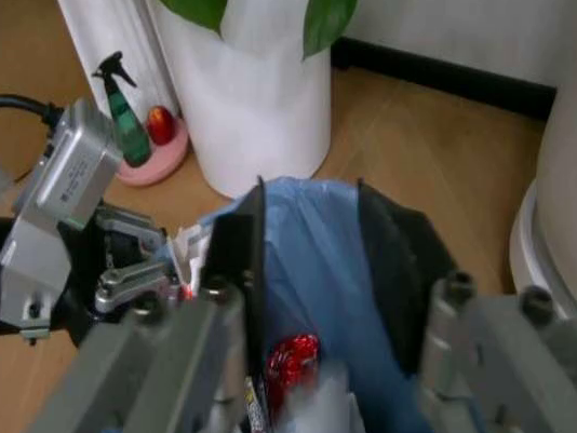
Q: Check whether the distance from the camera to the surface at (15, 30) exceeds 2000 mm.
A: No
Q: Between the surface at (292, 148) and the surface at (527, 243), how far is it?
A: 434 mm
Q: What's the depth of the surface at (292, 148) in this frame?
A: 744 mm
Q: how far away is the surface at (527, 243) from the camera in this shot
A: 518 mm
